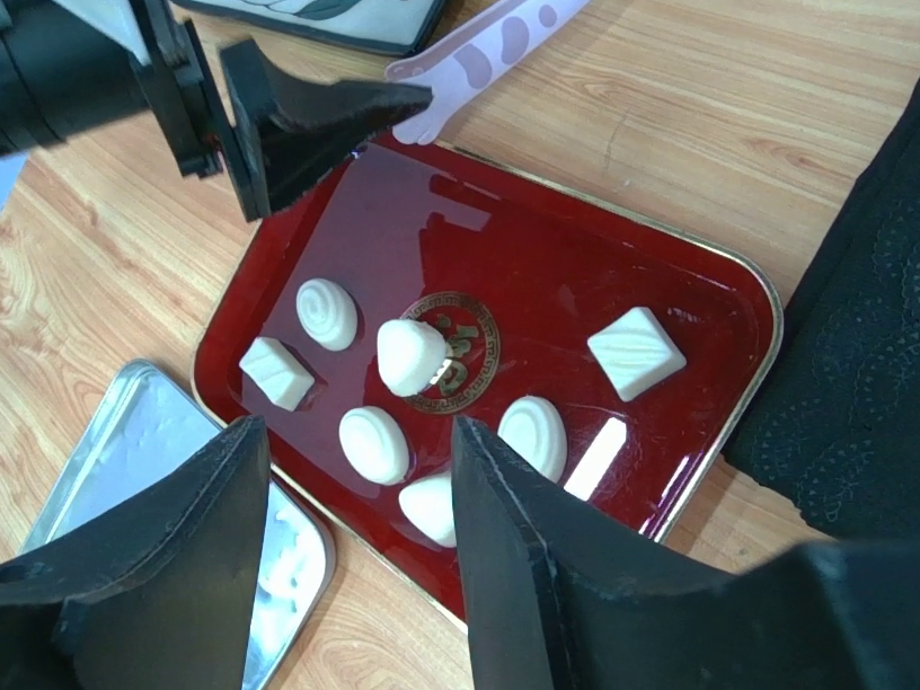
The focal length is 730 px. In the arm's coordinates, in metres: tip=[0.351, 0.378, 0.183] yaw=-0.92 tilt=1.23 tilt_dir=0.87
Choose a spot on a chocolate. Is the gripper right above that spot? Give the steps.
Chocolate: at (376, 444)
Going straight down, the gripper lands at: (574, 496)
Offset right in the image: about -0.082 m
Offset up in the image: about 0.026 m
Image right, in the arm's axes = (cos(yaw), sin(yaw)) = (cos(-0.92), sin(-0.92)) = (0.606, -0.796)
Image up, in the arm's axes = (-sin(yaw), cos(yaw)) = (0.796, 0.606)
Move = offset right * image right + offset up * image up = -0.082 * (0.606, -0.796) + 0.026 * (0.796, 0.606) = (-0.029, 0.081) m
Target = tip + move = (0.351, 0.378) + (-0.029, 0.081) = (0.322, 0.459) m
Length of the move = sqrt((-0.029)^2 + 0.081^2) = 0.086 m
Lined up (within 0.02 m)? 0.086 >= 0.02, so no
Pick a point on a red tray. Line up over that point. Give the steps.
Red tray: at (527, 262)
Going straight down, the gripper lands at: (574, 496)
Offset right in the image: about -0.012 m
Offset up in the image: about 0.098 m
Image right, in the arm's axes = (cos(yaw), sin(yaw)) = (cos(-0.92), sin(-0.92)) = (0.606, -0.796)
Image up, in the arm's axes = (-sin(yaw), cos(yaw)) = (0.796, 0.606)
Move = offset right * image right + offset up * image up = -0.012 * (0.606, -0.796) + 0.098 * (0.796, 0.606) = (0.071, 0.069) m
Target = tip + move = (0.351, 0.378) + (0.071, 0.069) = (0.422, 0.447) m
Length of the move = sqrt(0.071^2 + 0.069^2) = 0.099 m
Lined up before the move (within 0.02 m)? 0.099 >= 0.02, so no
